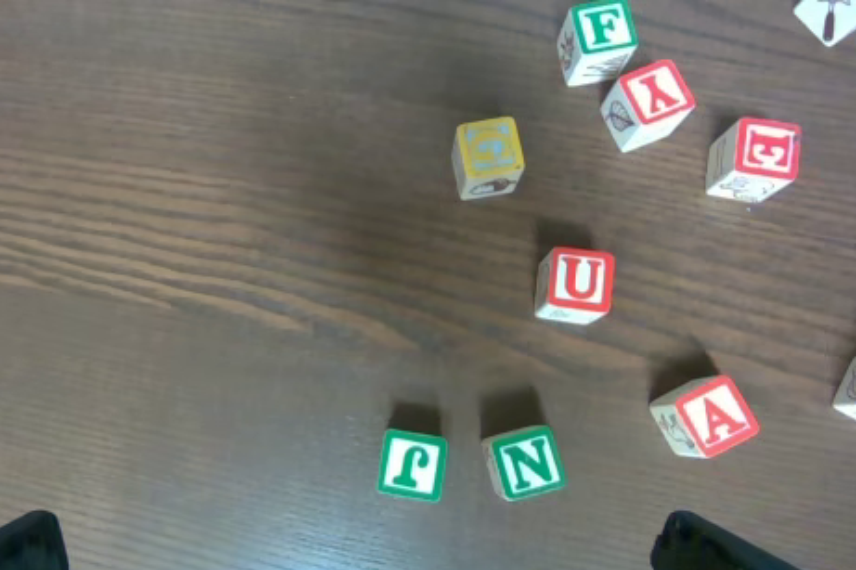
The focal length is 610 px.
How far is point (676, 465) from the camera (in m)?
0.308
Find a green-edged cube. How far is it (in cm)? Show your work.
Pixel: (413, 465)
Endpoints: (380, 460), (444, 471)
Size in the image = √((444 − 380)² + (471 − 460)²) = 65 px
Real size ≈ 3.1 cm
Depth = focal length × real size / size in the image = 610 × 3.1 / 65 = 29.1 cm
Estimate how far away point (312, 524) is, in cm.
31.5
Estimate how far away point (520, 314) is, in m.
0.326
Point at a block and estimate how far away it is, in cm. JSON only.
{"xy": [598, 36], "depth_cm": 31.8}
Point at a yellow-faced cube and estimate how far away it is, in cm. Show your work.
Pixel: (487, 149)
Endpoints: (481, 120), (494, 194)
Size in the image = √((494 − 481)² + (194 − 120)²) = 75 px
Real size ≈ 3.8 cm
Depth = focal length × real size / size in the image = 610 × 3.8 / 75 = 30.9 cm
